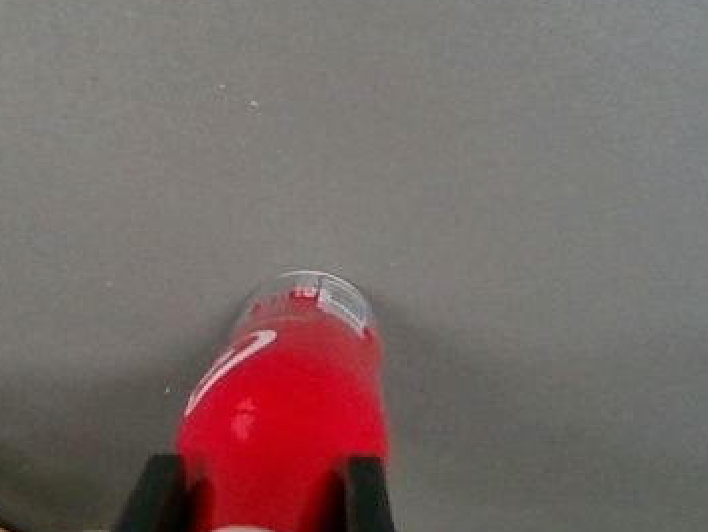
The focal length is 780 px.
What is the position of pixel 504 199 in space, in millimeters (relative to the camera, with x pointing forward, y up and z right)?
(287, 25, 54)

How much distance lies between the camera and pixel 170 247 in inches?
11.26

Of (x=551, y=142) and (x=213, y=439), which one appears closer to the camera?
(x=213, y=439)

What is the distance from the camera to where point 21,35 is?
0.270 metres

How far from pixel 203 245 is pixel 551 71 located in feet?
0.460

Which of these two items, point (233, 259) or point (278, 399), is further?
point (233, 259)

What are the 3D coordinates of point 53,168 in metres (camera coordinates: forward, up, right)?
(0.279, 0.036, -0.111)

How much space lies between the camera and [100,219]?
0.283 m

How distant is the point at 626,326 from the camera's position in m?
0.297

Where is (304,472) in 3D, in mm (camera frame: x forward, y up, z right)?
(144, -38, -9)

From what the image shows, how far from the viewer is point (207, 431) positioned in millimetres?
156

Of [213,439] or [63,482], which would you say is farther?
[63,482]

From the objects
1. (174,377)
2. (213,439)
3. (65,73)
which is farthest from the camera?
(174,377)

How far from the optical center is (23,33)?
27.0 centimetres

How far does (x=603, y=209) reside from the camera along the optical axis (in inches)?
11.37

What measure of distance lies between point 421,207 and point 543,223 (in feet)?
0.147

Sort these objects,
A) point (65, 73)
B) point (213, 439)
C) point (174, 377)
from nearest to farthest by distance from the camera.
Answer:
point (213, 439)
point (65, 73)
point (174, 377)

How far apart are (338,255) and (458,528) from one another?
117 mm

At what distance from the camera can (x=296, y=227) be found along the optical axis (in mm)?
286

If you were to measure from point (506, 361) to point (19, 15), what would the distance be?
0.219m

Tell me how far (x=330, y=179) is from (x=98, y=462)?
0.142 meters

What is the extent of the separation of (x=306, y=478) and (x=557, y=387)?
0.179m

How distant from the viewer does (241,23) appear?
27.2 centimetres
